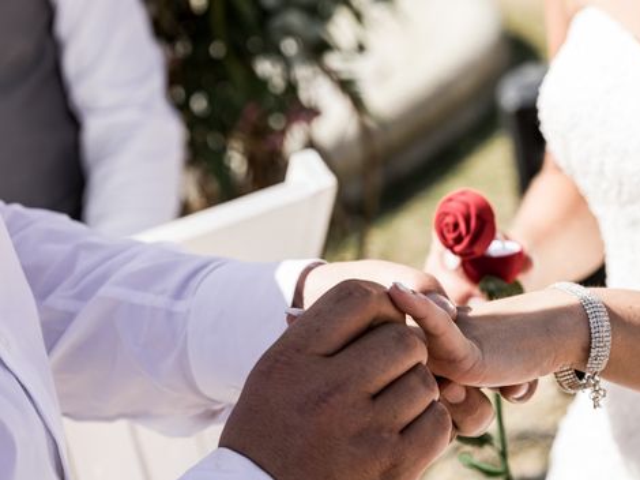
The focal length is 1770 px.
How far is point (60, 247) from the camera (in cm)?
121.4
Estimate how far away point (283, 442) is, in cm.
92.7
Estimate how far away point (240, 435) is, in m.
0.935
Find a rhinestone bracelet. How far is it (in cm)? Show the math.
Position in the image: (595, 347)
Endpoints: (588, 291), (594, 407)
Size in pixels = sqrt((594 - 588)^2 + (407 - 291)^2) = 116 px
Actual size ≈ 7.3 cm
Depth = focal length * actual size / size in pixels = 1770 * 7.3 / 116 = 111.4 cm
